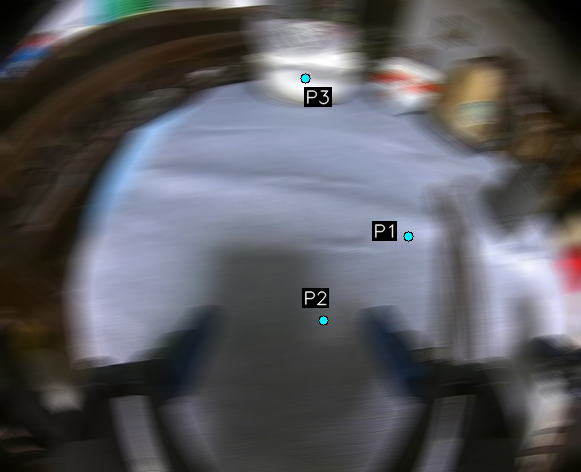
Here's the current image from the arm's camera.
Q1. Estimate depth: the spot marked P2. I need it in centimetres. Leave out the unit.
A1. 13.5

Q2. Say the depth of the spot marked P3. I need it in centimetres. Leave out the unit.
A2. 26.8

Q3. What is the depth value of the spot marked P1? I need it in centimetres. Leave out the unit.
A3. 17.8

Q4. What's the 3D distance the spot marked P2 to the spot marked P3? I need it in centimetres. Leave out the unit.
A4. 33.4

